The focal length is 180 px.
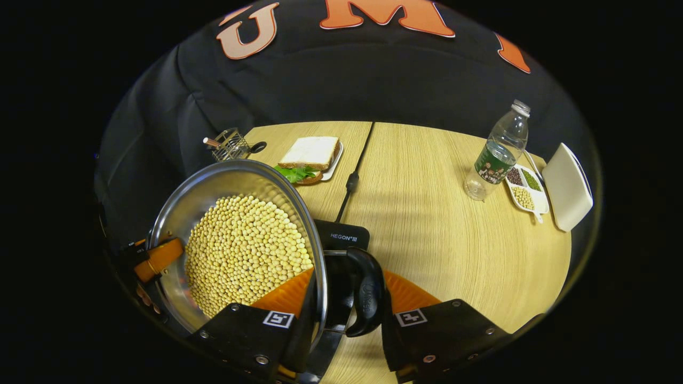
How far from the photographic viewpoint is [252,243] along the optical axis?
17.5cm

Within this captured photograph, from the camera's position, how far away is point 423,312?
6.3 centimetres

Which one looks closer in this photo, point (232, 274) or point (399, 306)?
point (399, 306)

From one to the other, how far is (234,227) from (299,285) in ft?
0.452

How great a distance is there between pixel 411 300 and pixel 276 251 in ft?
0.475

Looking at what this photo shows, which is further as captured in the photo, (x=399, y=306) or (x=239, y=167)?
(x=239, y=167)

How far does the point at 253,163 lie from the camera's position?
162 mm

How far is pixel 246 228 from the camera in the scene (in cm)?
18.5

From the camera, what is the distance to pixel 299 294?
93 millimetres

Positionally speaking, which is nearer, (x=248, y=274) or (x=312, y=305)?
(x=312, y=305)

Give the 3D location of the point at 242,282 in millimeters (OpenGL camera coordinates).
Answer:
(-116, -113, -149)

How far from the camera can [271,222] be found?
7.33 inches

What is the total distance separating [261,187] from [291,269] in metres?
0.109

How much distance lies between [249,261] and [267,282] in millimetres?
37

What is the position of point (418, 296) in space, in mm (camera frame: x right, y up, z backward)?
(49, -74, -85)

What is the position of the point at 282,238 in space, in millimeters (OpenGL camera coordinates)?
(-67, -53, -175)

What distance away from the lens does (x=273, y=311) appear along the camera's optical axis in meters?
0.066

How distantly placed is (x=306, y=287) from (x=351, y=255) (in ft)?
0.146

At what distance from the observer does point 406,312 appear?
67 millimetres

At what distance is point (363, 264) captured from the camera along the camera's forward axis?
0.115 metres

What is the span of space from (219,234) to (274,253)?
9.5 cm
